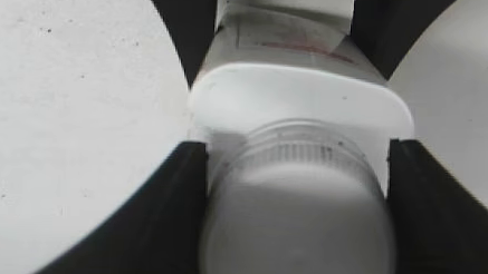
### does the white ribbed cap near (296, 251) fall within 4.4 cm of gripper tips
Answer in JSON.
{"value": true}

